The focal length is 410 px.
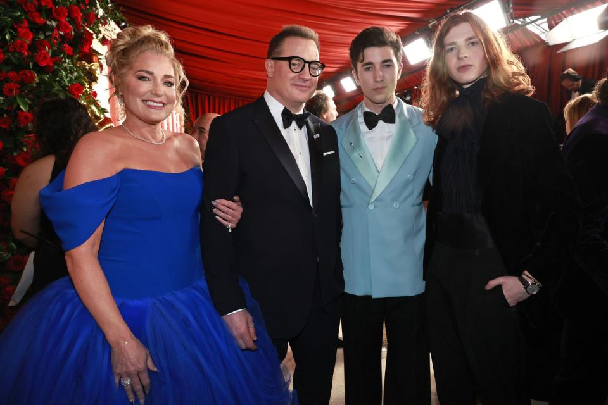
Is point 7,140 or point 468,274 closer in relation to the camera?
point 468,274

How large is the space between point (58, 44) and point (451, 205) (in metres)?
2.48

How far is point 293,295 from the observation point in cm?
165

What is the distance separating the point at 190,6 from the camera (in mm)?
4965

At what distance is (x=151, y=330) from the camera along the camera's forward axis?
133cm

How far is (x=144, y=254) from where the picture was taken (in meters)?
1.44

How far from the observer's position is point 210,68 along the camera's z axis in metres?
7.80

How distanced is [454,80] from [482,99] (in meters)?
0.17

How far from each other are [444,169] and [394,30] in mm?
5063

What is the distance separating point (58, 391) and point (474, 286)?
4.78 ft

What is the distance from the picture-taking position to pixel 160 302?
1.42 metres

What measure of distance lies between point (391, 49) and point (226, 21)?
414 cm

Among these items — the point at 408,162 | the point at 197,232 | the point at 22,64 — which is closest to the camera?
the point at 197,232

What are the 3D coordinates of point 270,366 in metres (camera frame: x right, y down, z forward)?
(-0.12, 0.60, 1.51)

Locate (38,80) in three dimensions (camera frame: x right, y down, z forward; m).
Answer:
(-1.50, -0.69, 2.33)

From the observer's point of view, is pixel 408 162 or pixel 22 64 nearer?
pixel 408 162

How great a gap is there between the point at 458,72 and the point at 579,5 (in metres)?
4.09

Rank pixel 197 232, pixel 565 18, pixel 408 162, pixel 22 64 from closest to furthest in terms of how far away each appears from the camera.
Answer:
pixel 197 232, pixel 408 162, pixel 22 64, pixel 565 18

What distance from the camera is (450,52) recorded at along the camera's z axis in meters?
1.76

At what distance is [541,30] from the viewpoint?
5.32 meters

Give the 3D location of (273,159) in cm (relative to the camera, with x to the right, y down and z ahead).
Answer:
(-12, -17, 163)

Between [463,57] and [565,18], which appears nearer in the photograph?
[463,57]

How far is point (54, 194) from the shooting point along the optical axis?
4.14ft
